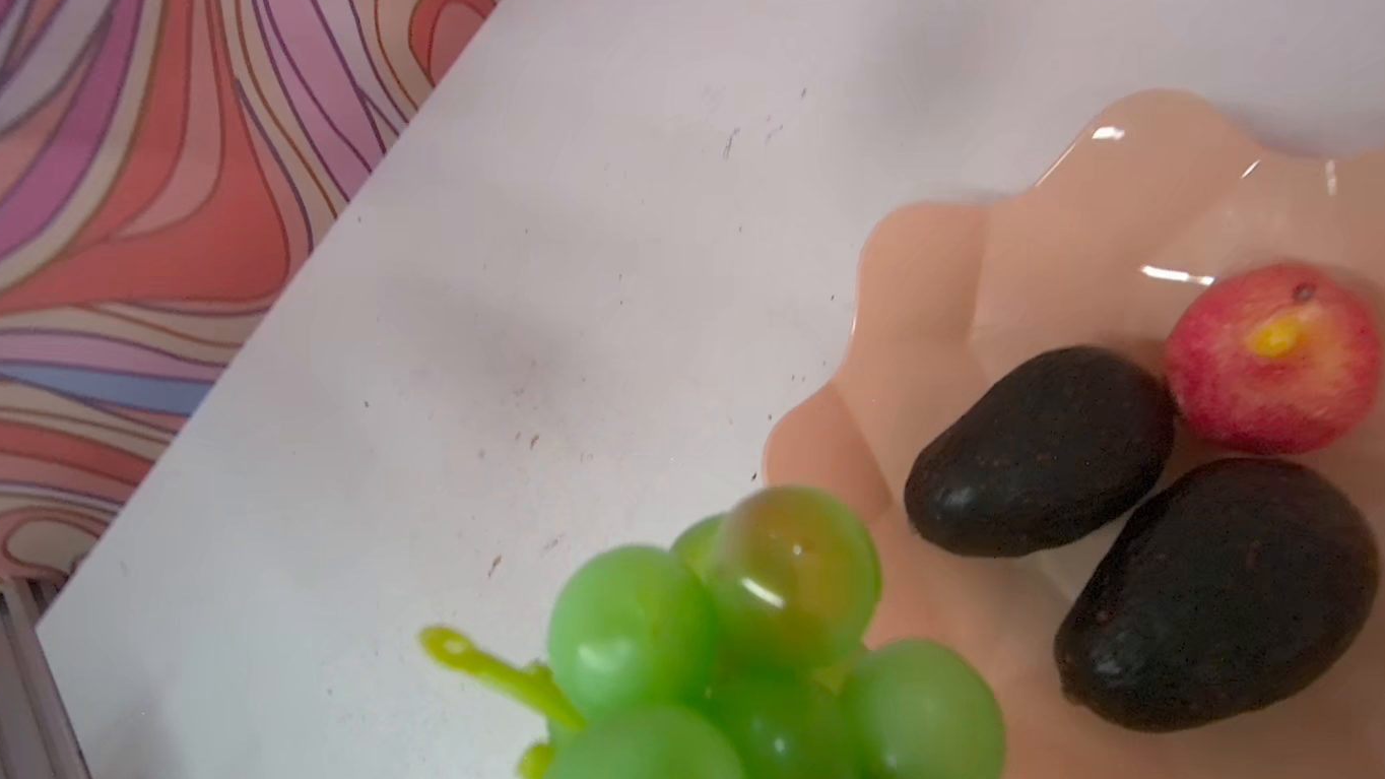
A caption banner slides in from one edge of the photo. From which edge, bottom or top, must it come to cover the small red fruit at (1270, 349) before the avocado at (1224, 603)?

top

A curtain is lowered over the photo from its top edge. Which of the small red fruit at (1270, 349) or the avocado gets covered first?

the small red fruit

